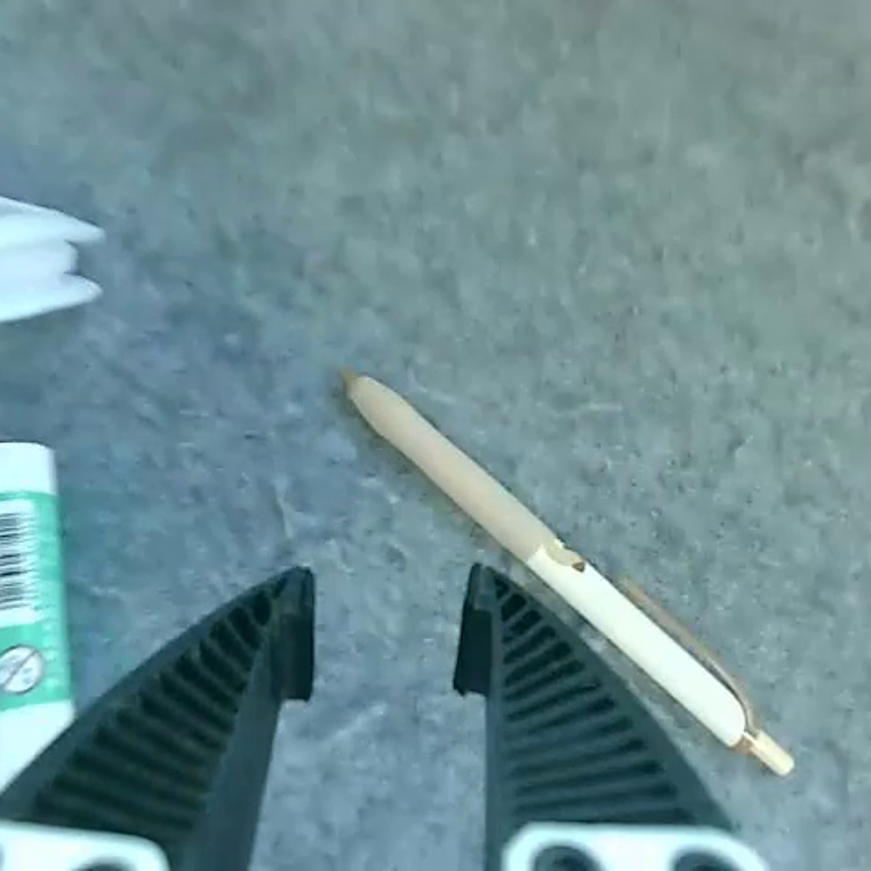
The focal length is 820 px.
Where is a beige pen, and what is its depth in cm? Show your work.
Location: (534, 547)
Edges: (352, 374), (792, 767)
Size in pixels = √((792 − 352)² + (767 − 374)²) = 590 px
Real size ≈ 14.6 cm
Depth = focal length × real size / size in pixels = 820 × 14.6 / 590 = 20.3 cm
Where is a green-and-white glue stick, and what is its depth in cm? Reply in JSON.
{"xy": [15, 608], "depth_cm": 17.9}
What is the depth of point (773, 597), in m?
0.214
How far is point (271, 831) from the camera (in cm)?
18.4
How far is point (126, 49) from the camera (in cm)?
25.0
